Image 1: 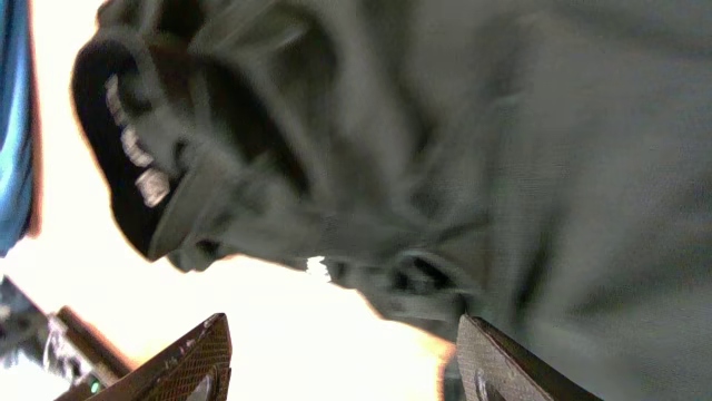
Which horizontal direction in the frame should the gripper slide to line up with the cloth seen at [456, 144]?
right
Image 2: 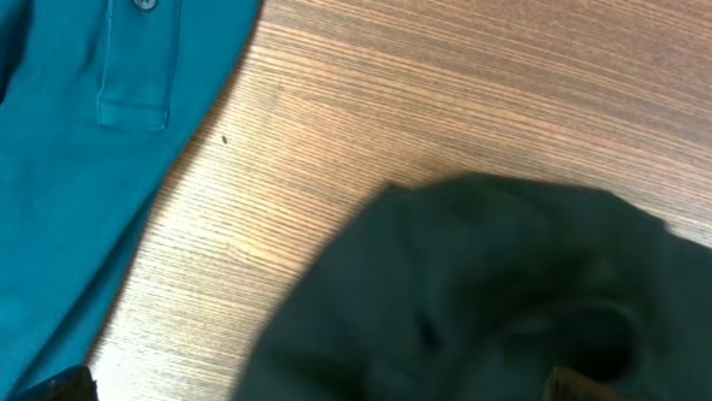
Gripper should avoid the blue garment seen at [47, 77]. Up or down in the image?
down
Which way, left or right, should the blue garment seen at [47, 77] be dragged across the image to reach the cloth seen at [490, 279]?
right
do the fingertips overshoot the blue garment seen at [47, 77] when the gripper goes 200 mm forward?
yes
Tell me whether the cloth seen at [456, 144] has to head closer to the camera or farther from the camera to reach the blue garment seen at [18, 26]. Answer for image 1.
farther
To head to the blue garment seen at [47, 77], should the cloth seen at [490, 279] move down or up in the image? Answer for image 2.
up
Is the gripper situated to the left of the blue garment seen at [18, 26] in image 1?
no
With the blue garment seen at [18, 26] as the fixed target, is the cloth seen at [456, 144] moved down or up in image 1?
up
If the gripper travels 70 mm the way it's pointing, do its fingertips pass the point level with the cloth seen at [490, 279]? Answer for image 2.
no
